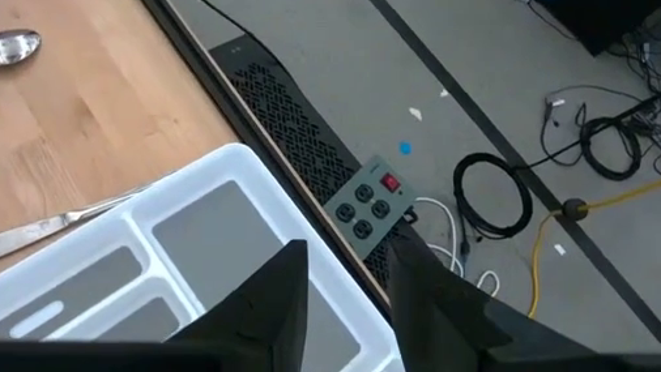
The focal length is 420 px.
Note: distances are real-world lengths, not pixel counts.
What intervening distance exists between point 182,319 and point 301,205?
0.152m

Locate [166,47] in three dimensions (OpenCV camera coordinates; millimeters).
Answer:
(-184, -155, 461)

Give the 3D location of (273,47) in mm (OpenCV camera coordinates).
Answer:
(-214, -518, 1569)

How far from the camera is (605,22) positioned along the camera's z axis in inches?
77.26

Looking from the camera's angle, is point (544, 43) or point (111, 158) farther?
point (544, 43)

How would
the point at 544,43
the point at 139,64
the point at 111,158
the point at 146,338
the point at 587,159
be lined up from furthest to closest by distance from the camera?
the point at 544,43, the point at 587,159, the point at 139,64, the point at 111,158, the point at 146,338

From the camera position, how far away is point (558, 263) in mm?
1560

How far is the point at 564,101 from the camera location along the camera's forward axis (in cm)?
189.8

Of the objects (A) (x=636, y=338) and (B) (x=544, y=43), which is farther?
(B) (x=544, y=43)

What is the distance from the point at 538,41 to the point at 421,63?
0.669 m

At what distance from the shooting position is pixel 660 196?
1832mm

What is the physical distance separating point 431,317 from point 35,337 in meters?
0.369

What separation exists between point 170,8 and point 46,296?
32.4 centimetres

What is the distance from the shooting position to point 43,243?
35.6cm

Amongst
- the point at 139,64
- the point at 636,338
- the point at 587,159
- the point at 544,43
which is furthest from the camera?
the point at 544,43

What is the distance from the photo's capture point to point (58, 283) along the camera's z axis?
340 mm

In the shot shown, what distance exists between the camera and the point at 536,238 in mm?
1571

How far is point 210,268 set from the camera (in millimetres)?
381

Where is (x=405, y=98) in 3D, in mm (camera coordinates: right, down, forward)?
(287, -339, 1655)

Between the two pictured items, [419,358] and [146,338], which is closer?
[419,358]

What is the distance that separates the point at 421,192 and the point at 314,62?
0.630m

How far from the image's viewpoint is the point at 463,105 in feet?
5.665

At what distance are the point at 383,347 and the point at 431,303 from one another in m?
0.317
